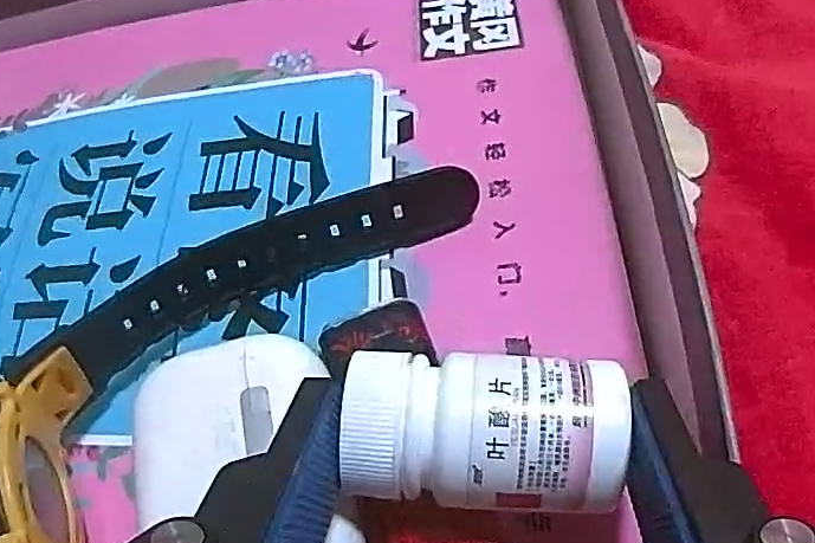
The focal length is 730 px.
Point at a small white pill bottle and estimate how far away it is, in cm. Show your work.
Position in the image: (518, 434)
Endpoints: (481, 508), (489, 355)
Apparent span = √((489 - 481)² + (508 - 355)²) = 153 px
Actual span ≈ 2.4 cm
Depth = focal length · actual span / apparent span = 730 · 2.4 / 153 = 11.5 cm
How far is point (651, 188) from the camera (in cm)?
15.5
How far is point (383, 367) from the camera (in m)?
0.11
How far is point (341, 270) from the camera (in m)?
0.17
